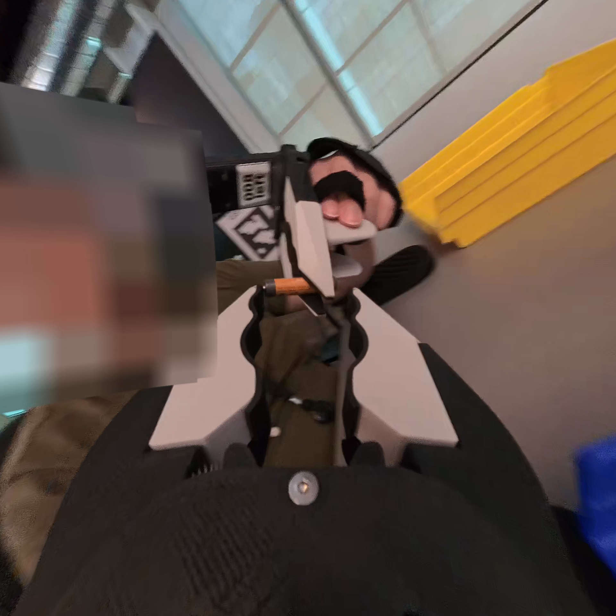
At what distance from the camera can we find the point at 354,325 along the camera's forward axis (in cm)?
10.2

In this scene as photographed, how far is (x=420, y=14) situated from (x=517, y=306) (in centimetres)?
301.7

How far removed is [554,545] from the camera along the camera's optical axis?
46 millimetres

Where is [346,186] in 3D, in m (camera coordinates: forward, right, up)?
(0.176, 0.026, 0.083)

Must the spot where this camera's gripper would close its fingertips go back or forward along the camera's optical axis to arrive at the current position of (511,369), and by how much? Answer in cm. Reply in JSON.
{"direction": "forward", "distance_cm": 7.7}

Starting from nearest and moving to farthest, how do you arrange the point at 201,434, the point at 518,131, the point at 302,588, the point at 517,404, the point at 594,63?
the point at 302,588 < the point at 201,434 < the point at 517,404 < the point at 594,63 < the point at 518,131

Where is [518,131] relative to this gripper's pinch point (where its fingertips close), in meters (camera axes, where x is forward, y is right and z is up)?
(0.303, 0.374, 0.299)

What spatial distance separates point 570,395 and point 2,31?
13.313ft

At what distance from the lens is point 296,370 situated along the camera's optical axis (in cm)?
44.2

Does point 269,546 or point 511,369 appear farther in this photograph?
point 511,369

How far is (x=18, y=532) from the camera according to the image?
0.760 feet

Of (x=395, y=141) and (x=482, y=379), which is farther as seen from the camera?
(x=395, y=141)

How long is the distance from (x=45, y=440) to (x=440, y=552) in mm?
389

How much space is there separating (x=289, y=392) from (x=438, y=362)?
346 millimetres

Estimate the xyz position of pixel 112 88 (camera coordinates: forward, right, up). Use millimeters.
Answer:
(2490, -1881, 2113)

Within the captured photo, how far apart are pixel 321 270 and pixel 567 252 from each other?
30.5cm

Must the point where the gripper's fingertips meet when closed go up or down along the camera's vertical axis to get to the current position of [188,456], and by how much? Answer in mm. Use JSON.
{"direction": "down", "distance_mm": 47}

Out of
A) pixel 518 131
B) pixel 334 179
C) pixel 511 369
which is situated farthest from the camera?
pixel 518 131

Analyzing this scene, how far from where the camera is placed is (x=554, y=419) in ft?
0.611

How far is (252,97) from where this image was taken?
8.189 feet

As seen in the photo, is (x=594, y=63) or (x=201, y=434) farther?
(x=594, y=63)

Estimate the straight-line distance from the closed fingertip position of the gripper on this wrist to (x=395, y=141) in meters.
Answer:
2.925

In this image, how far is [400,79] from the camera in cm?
227.7

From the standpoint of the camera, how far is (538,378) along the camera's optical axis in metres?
0.211

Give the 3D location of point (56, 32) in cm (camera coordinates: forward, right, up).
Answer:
(178.1, -173.2, 189.6)

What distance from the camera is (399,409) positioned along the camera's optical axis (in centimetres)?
6.9

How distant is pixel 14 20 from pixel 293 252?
3767mm
